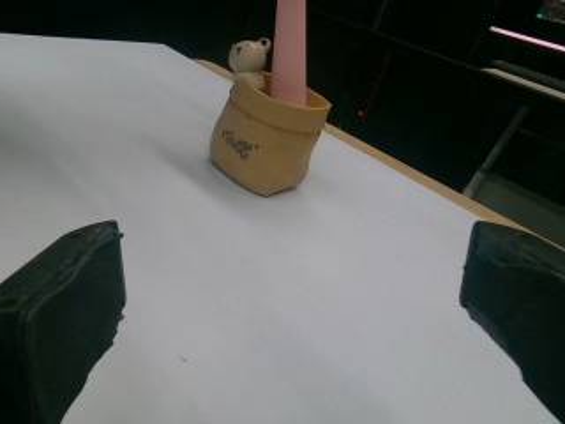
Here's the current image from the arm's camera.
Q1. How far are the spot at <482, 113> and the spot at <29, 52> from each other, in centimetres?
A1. 155.5 cm

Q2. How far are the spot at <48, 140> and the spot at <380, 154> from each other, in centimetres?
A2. 40.0 cm

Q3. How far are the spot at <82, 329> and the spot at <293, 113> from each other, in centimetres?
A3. 22.7 cm

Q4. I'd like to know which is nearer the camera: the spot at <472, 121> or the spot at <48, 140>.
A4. the spot at <48, 140>

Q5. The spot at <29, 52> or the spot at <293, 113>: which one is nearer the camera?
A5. the spot at <293, 113>

